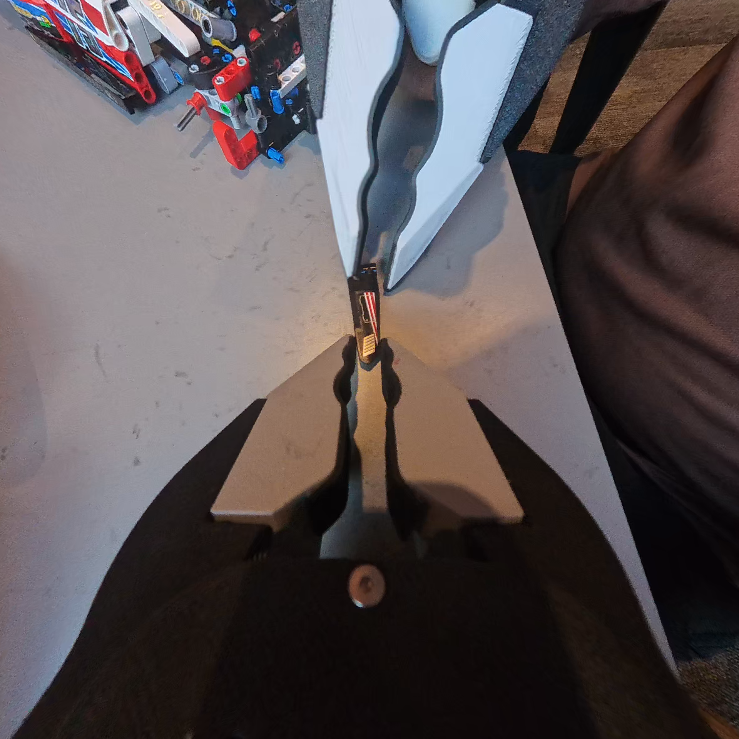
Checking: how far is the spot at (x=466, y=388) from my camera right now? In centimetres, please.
15.0 centimetres

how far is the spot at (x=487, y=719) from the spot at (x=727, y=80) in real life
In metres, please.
0.273 metres

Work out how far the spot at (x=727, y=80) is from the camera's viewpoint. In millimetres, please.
154 millimetres

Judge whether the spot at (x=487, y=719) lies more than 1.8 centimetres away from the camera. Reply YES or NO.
YES

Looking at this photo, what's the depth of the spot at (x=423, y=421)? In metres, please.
0.087 metres

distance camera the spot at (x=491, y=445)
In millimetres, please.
80 millimetres

